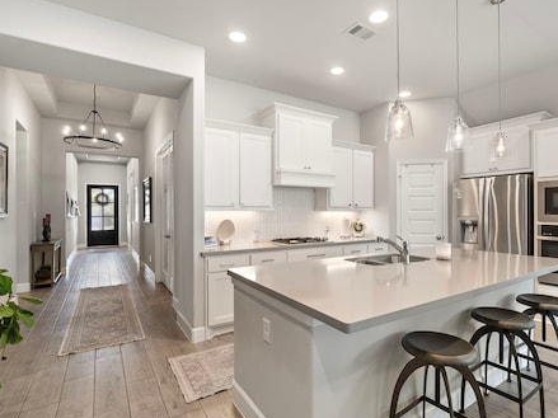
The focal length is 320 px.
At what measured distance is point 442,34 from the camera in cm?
309

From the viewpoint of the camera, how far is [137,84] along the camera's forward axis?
11.7ft

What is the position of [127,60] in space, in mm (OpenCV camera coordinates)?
(-1380, -1380, 3111)

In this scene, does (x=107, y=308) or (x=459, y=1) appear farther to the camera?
(x=107, y=308)

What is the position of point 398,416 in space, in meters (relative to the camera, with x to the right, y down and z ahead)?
(0.64, 1.10, 1.67)

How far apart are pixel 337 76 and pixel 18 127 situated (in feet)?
16.1

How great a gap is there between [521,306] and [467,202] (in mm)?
1836

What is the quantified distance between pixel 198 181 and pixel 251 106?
1.69m

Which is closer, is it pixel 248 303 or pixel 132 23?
pixel 248 303

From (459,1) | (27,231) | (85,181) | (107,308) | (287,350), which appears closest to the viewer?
(287,350)

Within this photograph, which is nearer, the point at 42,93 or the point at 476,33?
the point at 476,33

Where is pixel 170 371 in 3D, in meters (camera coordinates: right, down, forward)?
(-0.88, 1.36, 2.80)

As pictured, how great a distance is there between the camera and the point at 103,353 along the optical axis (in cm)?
317

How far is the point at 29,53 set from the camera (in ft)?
9.64

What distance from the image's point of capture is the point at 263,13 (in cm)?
290

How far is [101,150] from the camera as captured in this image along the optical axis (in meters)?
6.75

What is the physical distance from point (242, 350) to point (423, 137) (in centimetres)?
418

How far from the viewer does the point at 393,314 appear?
1301 mm

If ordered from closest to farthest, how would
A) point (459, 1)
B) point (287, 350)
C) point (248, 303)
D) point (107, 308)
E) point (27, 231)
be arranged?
1. point (287, 350)
2. point (248, 303)
3. point (459, 1)
4. point (107, 308)
5. point (27, 231)

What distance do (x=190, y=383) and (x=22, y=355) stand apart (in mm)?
1747

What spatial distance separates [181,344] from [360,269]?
2121 millimetres

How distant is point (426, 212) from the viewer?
4747mm

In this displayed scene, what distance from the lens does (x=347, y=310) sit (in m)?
1.32
